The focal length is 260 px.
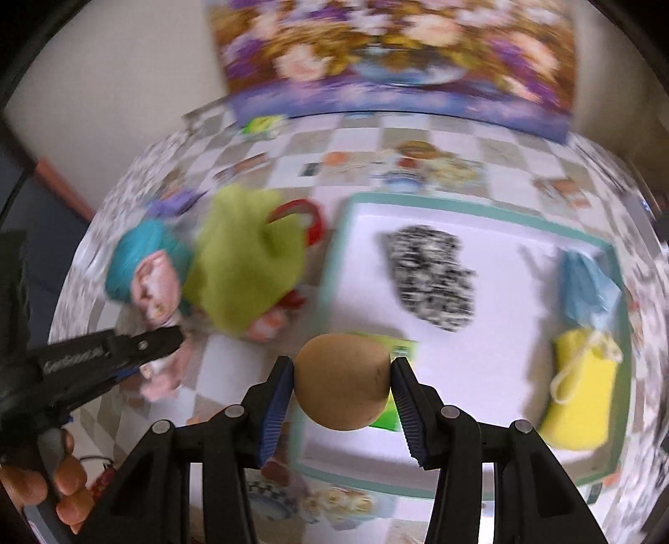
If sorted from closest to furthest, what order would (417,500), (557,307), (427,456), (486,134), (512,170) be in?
(427,456), (417,500), (557,307), (512,170), (486,134)

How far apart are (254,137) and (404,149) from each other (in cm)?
24.1

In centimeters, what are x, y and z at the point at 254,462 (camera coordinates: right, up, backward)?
(-2.6, -5.1, -6.3)

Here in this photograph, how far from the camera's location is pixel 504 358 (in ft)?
0.563

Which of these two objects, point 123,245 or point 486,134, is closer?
point 123,245

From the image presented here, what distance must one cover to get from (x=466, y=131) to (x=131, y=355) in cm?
43.9

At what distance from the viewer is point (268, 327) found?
19.4cm

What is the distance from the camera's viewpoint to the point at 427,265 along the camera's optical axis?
17.5 centimetres

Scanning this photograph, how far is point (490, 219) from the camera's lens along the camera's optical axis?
205 millimetres

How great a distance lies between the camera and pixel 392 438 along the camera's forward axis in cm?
16.9

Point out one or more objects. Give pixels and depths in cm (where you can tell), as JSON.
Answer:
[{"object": "cord", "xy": [573, 364]}, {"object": "red ring", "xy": [310, 218]}, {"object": "blue cloth", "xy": [586, 285]}, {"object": "lime green cloth", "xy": [247, 268], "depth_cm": 19.7}, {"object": "black-and-white speckled cloth", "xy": [433, 276], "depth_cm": 17.0}, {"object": "tan soft ball", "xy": [342, 381], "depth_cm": 11.2}]

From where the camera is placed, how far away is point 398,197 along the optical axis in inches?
8.50

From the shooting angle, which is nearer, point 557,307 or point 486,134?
point 557,307

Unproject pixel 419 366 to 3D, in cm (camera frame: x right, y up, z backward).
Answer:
(6.2, -5.5, -18.5)

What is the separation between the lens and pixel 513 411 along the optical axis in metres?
0.154

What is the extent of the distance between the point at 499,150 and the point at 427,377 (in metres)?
0.305

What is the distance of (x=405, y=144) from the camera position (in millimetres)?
282

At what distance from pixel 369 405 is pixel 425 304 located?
97mm
